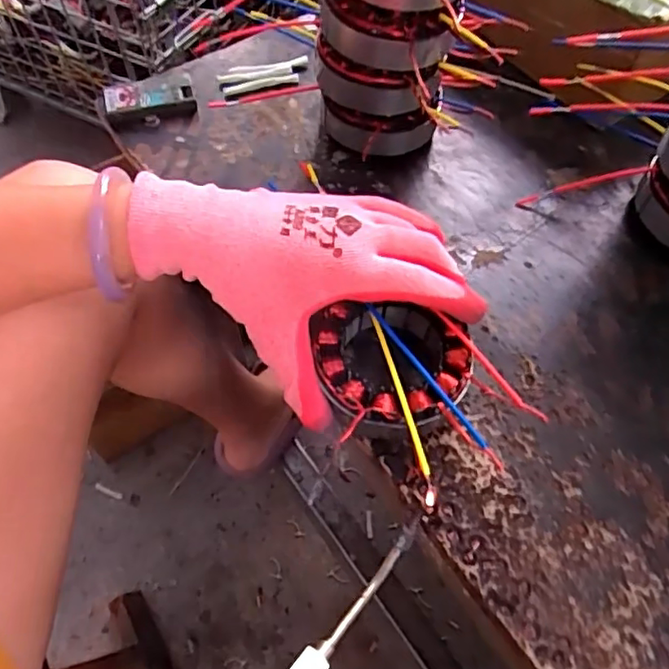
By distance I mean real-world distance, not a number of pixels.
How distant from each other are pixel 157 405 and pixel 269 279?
1.936ft

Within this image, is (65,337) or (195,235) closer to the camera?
(195,235)

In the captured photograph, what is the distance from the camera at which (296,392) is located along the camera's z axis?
307 mm

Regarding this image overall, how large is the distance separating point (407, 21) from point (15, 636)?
17.20 inches

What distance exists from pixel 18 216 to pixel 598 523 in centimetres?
33.3

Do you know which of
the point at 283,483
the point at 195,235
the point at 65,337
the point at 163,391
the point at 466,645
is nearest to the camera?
the point at 195,235

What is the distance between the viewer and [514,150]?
444 mm

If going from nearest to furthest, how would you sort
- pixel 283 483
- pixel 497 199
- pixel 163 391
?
pixel 497 199
pixel 163 391
pixel 283 483

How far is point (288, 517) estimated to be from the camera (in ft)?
2.820

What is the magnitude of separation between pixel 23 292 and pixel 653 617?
350 millimetres

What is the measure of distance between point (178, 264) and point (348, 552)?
0.492 m

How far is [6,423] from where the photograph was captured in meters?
0.352

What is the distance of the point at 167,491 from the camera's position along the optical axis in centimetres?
87.4

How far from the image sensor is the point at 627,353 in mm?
363

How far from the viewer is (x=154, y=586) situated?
81.5 centimetres

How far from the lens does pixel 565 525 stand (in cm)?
31.1

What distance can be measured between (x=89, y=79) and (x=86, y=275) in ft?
3.060

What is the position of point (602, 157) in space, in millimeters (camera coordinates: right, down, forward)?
(200, -133, 440)

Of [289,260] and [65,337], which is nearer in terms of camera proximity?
[289,260]

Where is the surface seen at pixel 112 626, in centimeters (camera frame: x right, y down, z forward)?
(-28.2, 37.0, 78.0)

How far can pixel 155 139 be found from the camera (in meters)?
0.449

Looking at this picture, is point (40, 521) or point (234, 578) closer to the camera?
point (40, 521)

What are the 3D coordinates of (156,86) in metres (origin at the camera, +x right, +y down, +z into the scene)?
(-0.138, -0.192, 0.456)
